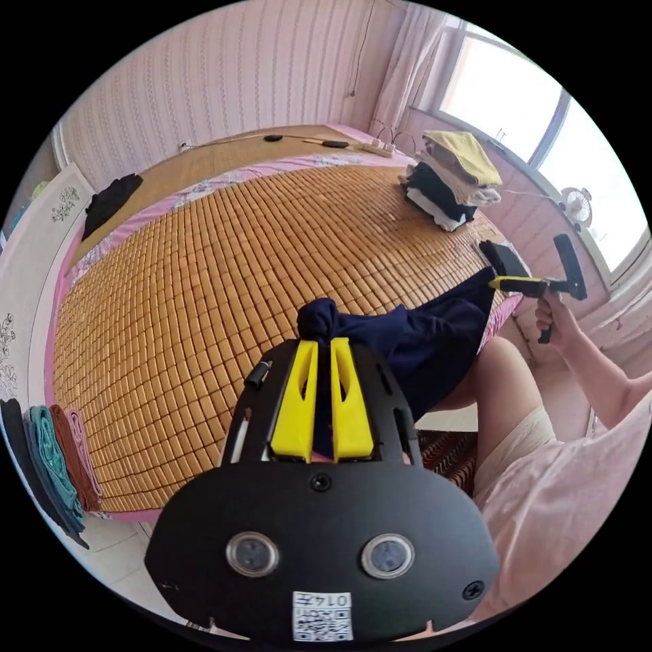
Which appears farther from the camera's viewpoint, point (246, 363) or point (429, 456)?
point (429, 456)

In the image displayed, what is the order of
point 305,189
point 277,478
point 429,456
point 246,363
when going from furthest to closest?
point 305,189
point 429,456
point 246,363
point 277,478

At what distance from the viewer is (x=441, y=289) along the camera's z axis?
1.778 feet

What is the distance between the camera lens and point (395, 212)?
2.201ft

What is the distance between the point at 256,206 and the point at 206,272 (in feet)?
1.076

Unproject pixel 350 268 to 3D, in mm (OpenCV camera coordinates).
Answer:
(59, -176, 518)

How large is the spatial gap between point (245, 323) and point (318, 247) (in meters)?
0.307

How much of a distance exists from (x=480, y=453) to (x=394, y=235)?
0.752m

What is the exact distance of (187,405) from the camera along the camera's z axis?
0.331 metres

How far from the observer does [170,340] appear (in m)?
0.372

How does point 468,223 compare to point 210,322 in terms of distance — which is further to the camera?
point 468,223

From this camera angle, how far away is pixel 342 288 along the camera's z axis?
0.489 metres

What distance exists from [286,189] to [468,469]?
114.2cm

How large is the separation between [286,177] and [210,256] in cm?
54.0

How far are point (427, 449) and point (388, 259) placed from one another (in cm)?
66.2

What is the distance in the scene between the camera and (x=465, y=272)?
600 mm

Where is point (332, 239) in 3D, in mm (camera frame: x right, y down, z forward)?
(8, -287, 558)

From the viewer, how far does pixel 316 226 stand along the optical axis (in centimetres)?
57.4

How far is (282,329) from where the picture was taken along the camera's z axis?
0.426m

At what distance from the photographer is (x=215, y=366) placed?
37.2cm

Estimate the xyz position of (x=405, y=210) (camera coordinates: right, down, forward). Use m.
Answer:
(0.323, -0.517, 0.690)

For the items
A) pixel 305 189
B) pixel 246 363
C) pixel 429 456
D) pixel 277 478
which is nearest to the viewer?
pixel 277 478
